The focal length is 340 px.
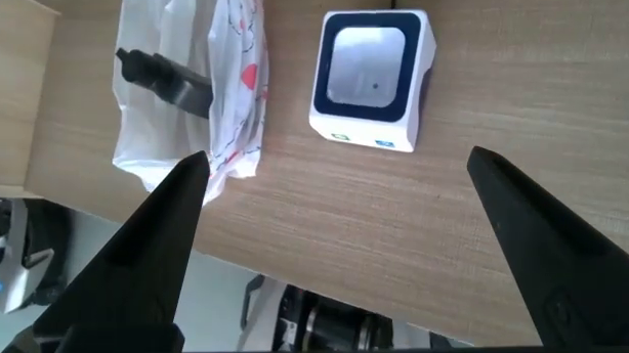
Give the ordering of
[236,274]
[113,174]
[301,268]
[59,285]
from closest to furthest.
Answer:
1. [301,268]
2. [113,174]
3. [236,274]
4. [59,285]

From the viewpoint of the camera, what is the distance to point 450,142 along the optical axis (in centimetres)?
31.5

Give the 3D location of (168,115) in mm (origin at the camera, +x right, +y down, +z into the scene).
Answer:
(-194, -82, 441)

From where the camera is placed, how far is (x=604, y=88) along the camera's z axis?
27.5 cm

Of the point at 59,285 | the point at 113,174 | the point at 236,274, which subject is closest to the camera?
the point at 113,174

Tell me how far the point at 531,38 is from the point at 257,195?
0.311 metres

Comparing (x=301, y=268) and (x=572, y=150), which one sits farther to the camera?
(x=301, y=268)

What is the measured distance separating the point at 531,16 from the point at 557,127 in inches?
4.07

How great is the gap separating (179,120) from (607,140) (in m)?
0.448

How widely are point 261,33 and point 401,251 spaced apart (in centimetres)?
28.2

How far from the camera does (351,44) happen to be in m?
0.299

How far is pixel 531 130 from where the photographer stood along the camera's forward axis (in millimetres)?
292

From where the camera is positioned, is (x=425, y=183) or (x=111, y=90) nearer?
(x=425, y=183)

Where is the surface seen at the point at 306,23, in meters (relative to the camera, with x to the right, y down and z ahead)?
(-0.009, -0.180, 0.390)

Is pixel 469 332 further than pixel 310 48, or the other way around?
pixel 310 48

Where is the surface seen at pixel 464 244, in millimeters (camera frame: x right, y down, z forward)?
(135, 61, 303)

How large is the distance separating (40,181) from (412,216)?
62.0 cm

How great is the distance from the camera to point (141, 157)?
1.241 feet

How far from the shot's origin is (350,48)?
30.0 centimetres

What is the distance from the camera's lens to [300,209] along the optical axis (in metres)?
0.368

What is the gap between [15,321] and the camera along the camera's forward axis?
5.231ft

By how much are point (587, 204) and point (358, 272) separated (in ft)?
0.666

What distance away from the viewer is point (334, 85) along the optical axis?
12.02 inches
